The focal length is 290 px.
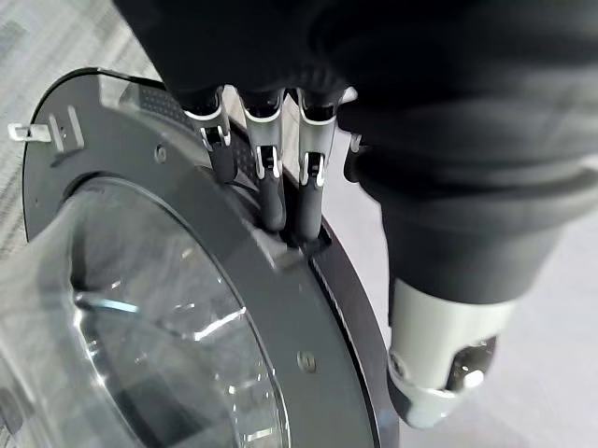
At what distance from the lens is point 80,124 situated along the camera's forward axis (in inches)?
9.53

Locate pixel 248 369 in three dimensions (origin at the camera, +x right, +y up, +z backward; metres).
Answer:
(-0.039, -0.086, -0.198)

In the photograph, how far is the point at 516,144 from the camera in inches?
1.83

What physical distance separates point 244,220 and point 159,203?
87 mm

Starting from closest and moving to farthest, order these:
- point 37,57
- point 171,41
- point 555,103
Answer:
point 555,103 < point 171,41 < point 37,57

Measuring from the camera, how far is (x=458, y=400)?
7.9 cm

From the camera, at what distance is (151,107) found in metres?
0.198

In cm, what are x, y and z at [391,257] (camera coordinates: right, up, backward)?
(2.1, -0.4, -7.1)

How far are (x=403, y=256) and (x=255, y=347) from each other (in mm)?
151

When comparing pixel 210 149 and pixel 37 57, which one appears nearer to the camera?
pixel 210 149

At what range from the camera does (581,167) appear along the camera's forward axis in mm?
51

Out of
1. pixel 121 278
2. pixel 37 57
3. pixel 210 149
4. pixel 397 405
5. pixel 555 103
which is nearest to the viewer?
pixel 555 103

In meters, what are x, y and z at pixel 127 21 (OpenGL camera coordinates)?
(-0.041, 0.051, -0.067)

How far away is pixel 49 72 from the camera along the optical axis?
534mm

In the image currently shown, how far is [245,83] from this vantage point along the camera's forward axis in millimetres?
80

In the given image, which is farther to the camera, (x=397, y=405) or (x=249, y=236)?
(x=249, y=236)

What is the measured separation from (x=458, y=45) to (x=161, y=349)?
0.264 meters

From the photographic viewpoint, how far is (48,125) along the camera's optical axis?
0.273 metres

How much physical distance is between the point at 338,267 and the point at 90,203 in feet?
0.796

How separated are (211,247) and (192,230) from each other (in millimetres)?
22

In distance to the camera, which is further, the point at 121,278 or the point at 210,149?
the point at 121,278

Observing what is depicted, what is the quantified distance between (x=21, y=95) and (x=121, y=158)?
19.13 inches

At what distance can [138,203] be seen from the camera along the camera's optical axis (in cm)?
22.9
